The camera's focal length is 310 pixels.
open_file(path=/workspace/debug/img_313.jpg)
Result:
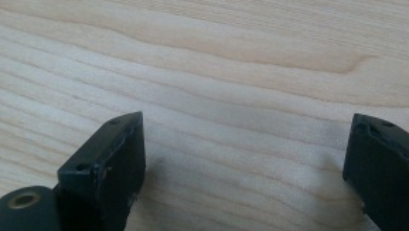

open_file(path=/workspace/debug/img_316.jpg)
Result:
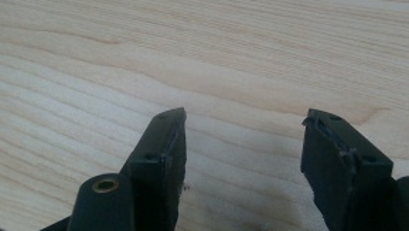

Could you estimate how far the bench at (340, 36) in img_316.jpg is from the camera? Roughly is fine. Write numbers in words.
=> six inches
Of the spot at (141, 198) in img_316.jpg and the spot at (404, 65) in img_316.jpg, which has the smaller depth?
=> the spot at (141, 198) in img_316.jpg
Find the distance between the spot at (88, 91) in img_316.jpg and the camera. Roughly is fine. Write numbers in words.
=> six inches
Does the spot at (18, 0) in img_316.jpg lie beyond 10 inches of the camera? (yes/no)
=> no
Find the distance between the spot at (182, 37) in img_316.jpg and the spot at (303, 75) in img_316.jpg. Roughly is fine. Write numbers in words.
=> three inches
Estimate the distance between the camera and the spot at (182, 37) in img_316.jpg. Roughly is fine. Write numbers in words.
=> seven inches
